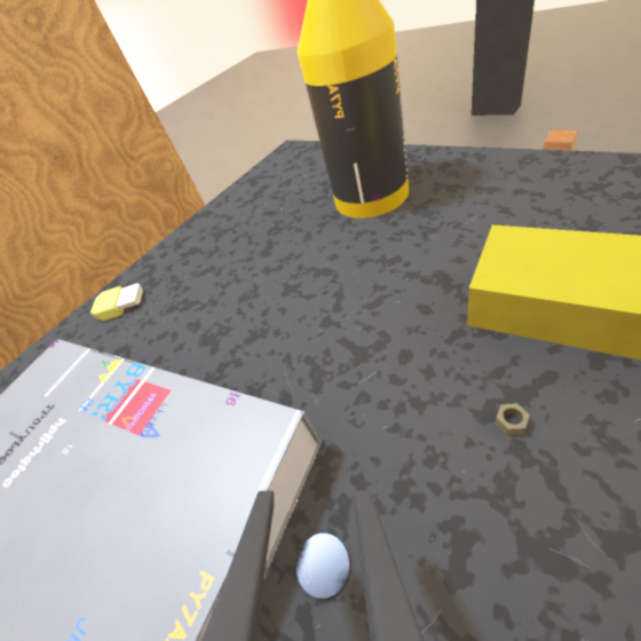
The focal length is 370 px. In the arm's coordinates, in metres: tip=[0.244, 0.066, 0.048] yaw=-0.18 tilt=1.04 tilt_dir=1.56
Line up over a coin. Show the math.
Coin: pixel (323, 566)
Going straight down, the gripper lands at: (342, 531)
Gap right in the image ≈ -0.009 m
Gap up in the image ≈ -0.014 m
Image right, in the arm's axes = (cos(yaw), sin(yaw)) = (cos(-0.18), sin(-0.18)) = (0.984, -0.179)
Image up, in the arm's axes = (-sin(yaw), cos(yaw)) = (0.179, 0.984)
Move = gap right × image right + gap up × image up = -0.009 × (0.984, -0.179) + (-0.014) × (0.179, 0.984) = (-0.011, -0.012) m
Target = tip + move = (0.244, 0.066) + (-0.011, -0.012) = (0.233, 0.054) m
Length of the move = √((-0.011)² + (-0.012)²) = 0.016 m
Lined up before the move (within 0.02 m)? 0.016 < 0.02, so yes
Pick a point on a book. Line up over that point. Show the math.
Book: pixel (132, 495)
Going straight down, the gripper lands at: (342, 531)
Gap right in the image ≈ -0.091 m
Gap up in the image ≈ 0.012 m
Image right, in the arm's axes = (cos(yaw), sin(yaw)) = (cos(-0.18), sin(-0.18)) = (0.984, -0.179)
Image up, in the arm's axes = (-sin(yaw), cos(yaw)) = (0.179, 0.984)
Move = gap right × image right + gap up × image up = -0.091 × (0.984, -0.179) + 0.012 × (0.179, 0.984) = (-0.087, 0.028) m
Target = tip + move = (0.244, 0.066) + (-0.087, 0.028) = (0.157, 0.094) m
Length of the move = √((-0.087)² + 0.028²) = 0.091 m
Lined up before the move (within 0.02 m)? 0.091 ≥ 0.02, so no
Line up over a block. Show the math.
Block: pixel (561, 287)
Going straight down, the gripper lands at: (342, 531)
Gap right in the image ≈ 0.125 m
Gap up in the image ≈ 0.097 m
Image right, in the arm's axes = (cos(yaw), sin(yaw)) = (cos(-0.18), sin(-0.18)) = (0.984, -0.179)
Image up, in the arm's axes = (-sin(yaw), cos(yaw)) = (0.179, 0.984)
Move = gap right × image right + gap up × image up = 0.125 × (0.984, -0.179) + 0.097 × (0.179, 0.984) = (0.140, 0.073) m
Target = tip + move = (0.244, 0.066) + (0.140, 0.073) = (0.384, 0.139) m
Length of the move = √(0.140² + 0.073²) = 0.158 m
Lined up before the move (within 0.02 m)? 0.158 ≥ 0.02, so no
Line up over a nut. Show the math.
Nut: pixel (516, 412)
Going straight down, the gripper lands at: (342, 531)
Gap right in the image ≈ 0.090 m
Gap up in the image ≈ 0.046 m
Image right, in the arm's axes = (cos(yaw), sin(yaw)) = (cos(-0.18), sin(-0.18)) = (0.984, -0.179)
Image up, in the arm's axes = (-sin(yaw), cos(yaw)) = (0.179, 0.984)
Move = gap right × image right + gap up × image up = 0.090 × (0.984, -0.179) + 0.046 × (0.179, 0.984) = (0.097, 0.029) m
Target = tip + move = (0.244, 0.066) + (0.097, 0.029) = (0.341, 0.095) m
Length of the move = √(0.097² + 0.029²) = 0.101 m
Lined up before the move (within 0.02 m)? 0.101 ≥ 0.02, so no
